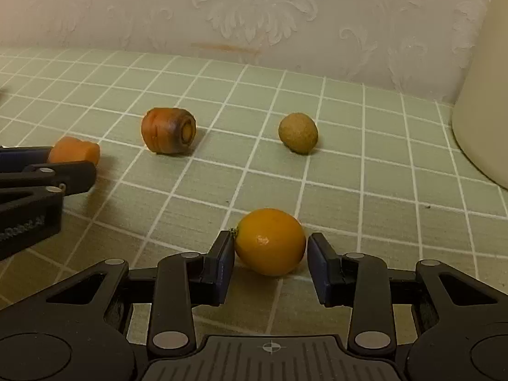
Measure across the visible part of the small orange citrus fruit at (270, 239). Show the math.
Actual size ≈ 2.9 cm
Edge pixels: (267, 275), (273, 208)
Size in the image = √((273 − 267)² + (275 − 208)²) = 67 px
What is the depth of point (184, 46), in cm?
36.4
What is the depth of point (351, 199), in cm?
21.3
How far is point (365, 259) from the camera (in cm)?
9.5
